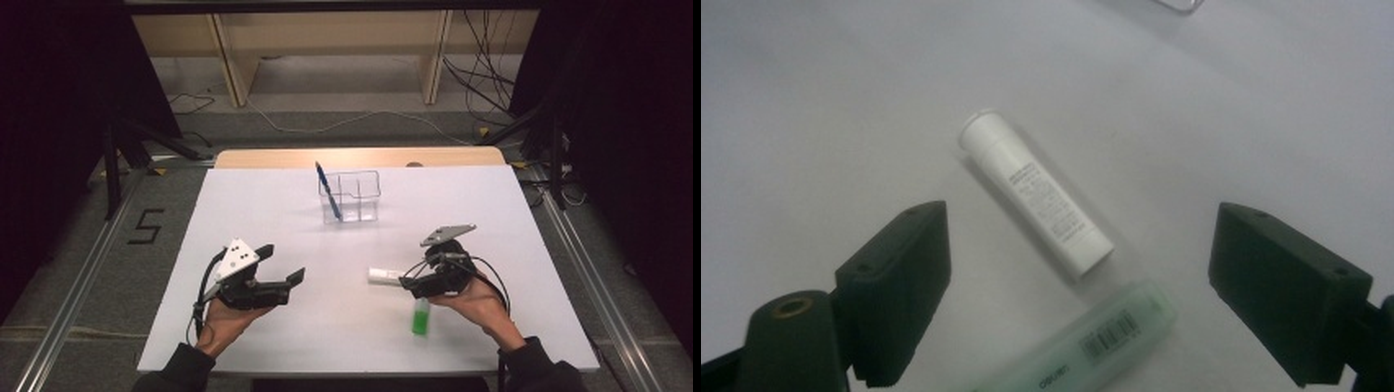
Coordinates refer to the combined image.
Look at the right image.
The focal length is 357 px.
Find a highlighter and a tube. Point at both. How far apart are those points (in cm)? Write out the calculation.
Highlighter: at (1094, 338), depth ≈ 13.5 cm
Tube: at (1037, 192), depth ≈ 15.4 cm
Offset in the image plane ≈ 6.0 cm
Depth offset = 15.4 - 13.5 = 1.9 cm
Distance = √(offset in the image plane² + depth offset²) = √(6.0² + 1.9²) = 6.3 cm
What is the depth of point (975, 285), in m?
0.161
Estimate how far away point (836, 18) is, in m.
0.235
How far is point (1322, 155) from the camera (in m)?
0.178
